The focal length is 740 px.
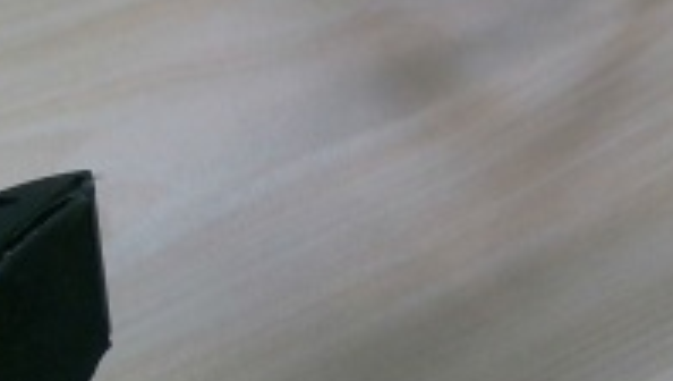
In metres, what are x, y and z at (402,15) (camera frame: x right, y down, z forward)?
(0.019, -0.049, 0.204)

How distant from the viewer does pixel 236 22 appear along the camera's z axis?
0.671 feet

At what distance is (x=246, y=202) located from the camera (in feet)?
0.614

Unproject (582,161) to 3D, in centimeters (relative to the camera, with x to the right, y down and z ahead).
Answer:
(6.4, -0.8, 18.8)

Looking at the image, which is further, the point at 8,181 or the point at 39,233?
the point at 8,181

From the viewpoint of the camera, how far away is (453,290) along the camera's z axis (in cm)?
17.8

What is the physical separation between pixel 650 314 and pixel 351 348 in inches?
2.87

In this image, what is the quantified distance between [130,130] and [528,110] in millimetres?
104

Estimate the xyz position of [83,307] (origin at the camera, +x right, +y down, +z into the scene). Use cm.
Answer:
(-3.0, 1.4, 9.0)

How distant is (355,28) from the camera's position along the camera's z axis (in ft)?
0.664

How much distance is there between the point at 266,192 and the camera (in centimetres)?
18.8

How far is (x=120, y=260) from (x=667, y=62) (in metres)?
0.153

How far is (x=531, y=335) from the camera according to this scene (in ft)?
0.571

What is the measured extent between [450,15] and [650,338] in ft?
0.328

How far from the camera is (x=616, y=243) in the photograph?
0.181 m

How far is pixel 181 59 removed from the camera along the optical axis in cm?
20.1

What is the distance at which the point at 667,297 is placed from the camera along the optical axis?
17.6 centimetres

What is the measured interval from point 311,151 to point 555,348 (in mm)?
78

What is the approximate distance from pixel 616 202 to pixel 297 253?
82 millimetres

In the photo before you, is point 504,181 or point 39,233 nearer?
point 39,233

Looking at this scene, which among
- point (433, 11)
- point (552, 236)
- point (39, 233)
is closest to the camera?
point (39, 233)

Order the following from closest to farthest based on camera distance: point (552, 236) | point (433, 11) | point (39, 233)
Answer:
point (39, 233) < point (552, 236) < point (433, 11)
